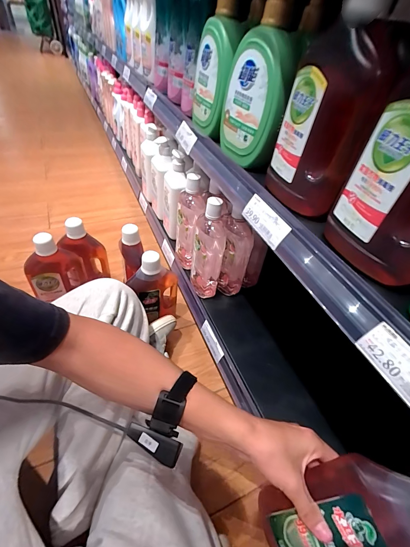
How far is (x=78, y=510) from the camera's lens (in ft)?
1.344

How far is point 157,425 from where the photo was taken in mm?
345

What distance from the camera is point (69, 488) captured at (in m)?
0.420

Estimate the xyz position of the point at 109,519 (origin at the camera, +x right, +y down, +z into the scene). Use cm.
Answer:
(-12.5, 32.2, 35.7)

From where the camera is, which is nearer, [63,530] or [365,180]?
[365,180]

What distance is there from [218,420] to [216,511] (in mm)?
326

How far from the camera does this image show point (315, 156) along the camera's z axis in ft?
1.142

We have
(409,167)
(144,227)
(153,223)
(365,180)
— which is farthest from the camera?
(144,227)

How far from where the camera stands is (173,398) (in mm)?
334

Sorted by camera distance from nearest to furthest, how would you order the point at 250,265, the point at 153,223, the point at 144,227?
1. the point at 250,265
2. the point at 153,223
3. the point at 144,227

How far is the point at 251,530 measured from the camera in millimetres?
495

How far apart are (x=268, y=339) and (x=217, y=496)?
0.325 meters

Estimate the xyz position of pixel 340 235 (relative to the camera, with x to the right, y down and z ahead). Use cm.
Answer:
(17.3, -4.9, 34.7)

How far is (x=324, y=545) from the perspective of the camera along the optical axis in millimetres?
314

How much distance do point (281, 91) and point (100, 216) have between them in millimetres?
961

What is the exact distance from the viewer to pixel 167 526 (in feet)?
1.121

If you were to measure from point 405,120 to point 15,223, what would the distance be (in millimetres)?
1230

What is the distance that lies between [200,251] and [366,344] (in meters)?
0.413

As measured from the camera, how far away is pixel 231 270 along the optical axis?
70.0 centimetres

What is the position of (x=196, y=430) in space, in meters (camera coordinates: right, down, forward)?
(-0.011, 0.197, 0.342)

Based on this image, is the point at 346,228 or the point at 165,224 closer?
the point at 346,228

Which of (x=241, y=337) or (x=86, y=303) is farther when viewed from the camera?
(x=241, y=337)

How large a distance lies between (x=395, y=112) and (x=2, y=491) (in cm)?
62.8
